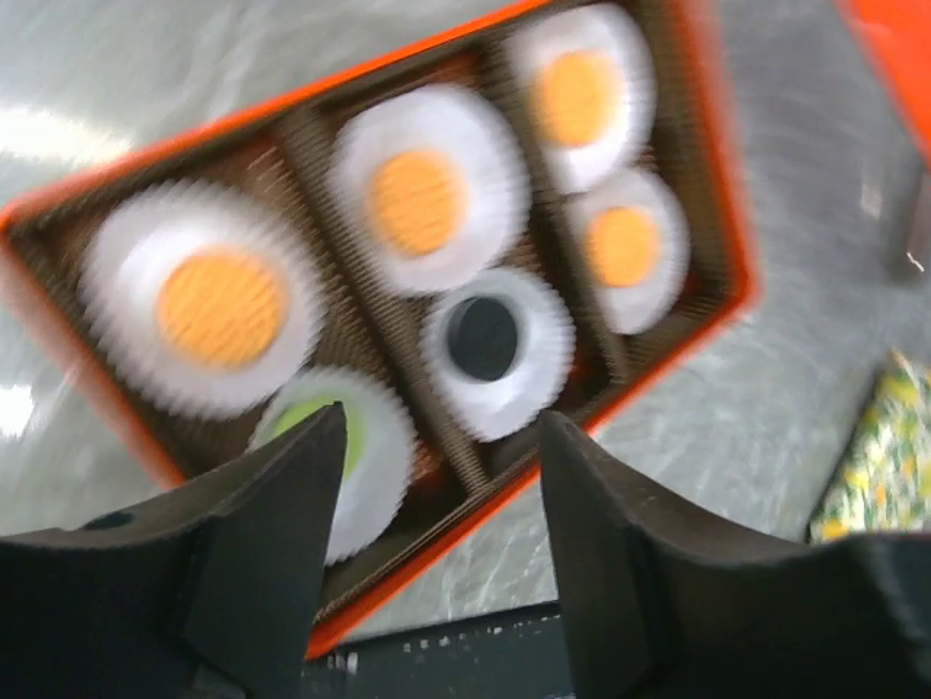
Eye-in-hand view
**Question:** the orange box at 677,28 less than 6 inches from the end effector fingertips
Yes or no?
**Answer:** no

